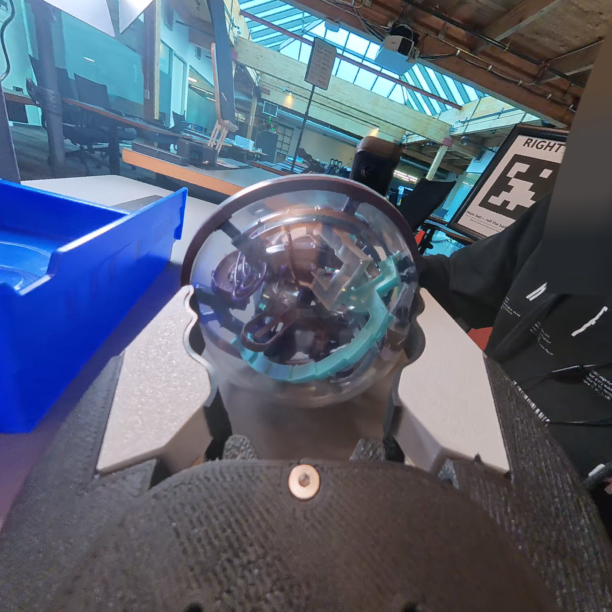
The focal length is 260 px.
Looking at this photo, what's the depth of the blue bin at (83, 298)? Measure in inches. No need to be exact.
Around 6 inches.
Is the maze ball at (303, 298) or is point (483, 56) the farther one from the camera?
It would be point (483, 56).
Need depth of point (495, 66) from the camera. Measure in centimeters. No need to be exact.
It's about 415 centimeters away.
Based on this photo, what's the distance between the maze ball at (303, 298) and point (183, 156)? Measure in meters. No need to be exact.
Looks like 0.86 meters.
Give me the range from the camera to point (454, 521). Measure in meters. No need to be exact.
Somewhere near 0.05 meters.
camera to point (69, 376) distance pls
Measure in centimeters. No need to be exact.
17 centimeters from the camera.
